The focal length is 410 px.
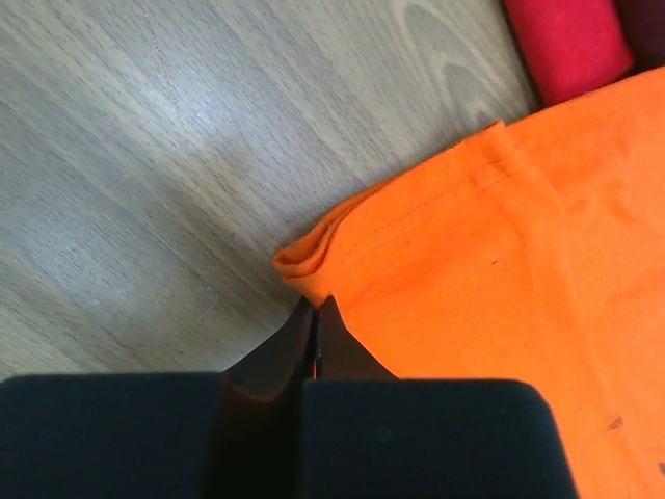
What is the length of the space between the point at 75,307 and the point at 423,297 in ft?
0.406

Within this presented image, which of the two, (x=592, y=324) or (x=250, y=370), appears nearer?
(x=250, y=370)

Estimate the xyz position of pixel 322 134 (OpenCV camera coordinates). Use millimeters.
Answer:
(-5, -44, 149)

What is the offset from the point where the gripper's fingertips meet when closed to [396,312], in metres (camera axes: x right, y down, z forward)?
(0.030, 0.004, 0.011)

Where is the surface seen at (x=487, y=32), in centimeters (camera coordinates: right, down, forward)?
(6.1, -8.9, 16.2)

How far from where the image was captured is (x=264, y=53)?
0.138 metres

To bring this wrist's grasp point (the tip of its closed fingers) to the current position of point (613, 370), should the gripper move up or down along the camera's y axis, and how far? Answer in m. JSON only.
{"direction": "down", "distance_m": 0.042}

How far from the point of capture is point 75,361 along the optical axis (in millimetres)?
136

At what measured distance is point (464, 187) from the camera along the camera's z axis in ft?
0.513

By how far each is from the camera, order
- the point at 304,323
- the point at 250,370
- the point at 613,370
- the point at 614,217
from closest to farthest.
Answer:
the point at 250,370 < the point at 304,323 < the point at 614,217 < the point at 613,370

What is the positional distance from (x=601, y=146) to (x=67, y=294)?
0.207m

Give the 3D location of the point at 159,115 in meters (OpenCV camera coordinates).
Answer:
(-0.057, -0.045, 0.131)

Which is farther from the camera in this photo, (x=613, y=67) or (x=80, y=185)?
(x=613, y=67)

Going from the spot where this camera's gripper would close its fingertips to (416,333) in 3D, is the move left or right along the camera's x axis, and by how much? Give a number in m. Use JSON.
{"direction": "right", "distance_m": 0.039}

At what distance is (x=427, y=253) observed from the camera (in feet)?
0.520

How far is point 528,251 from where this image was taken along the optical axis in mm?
166

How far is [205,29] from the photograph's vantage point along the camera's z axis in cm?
13.1

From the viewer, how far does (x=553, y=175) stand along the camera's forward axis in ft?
0.536

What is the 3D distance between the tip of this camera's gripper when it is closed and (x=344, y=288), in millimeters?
12

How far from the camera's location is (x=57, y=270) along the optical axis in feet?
0.427

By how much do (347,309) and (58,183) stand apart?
0.345 ft

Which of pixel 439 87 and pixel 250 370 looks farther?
pixel 439 87

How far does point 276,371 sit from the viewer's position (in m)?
0.082

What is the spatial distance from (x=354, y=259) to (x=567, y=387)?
13.5 cm

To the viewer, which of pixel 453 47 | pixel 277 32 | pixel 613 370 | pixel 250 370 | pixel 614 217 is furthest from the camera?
pixel 613 370

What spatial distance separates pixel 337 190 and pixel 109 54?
85 millimetres

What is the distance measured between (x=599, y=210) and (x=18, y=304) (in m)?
0.231
